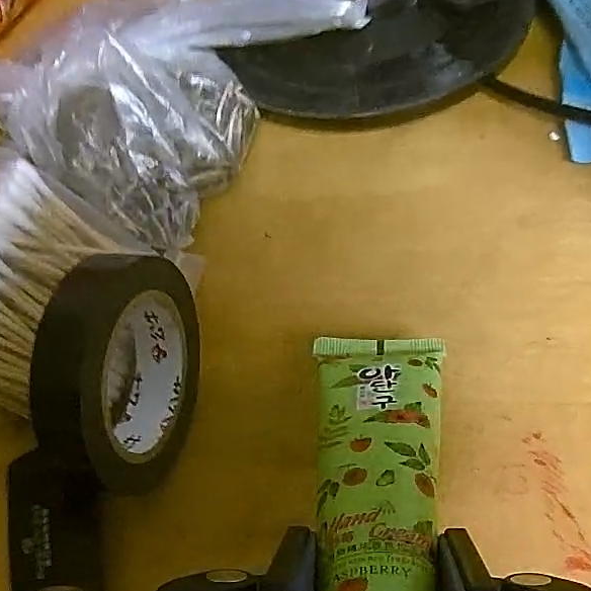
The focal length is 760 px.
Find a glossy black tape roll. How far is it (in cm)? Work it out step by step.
Location: (117, 337)
Edge pixels: (110, 491), (119, 256)
Apparent size = sqrt((119 - 110)^2 + (491 - 256)^2) = 235 px
Physical size ≈ 6.7 cm
Depth = focal length * physical size / apparent size = 760 * 6.7 / 235 = 21.7 cm
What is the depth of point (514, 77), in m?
0.298
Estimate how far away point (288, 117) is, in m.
0.307
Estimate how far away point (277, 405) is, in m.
0.251
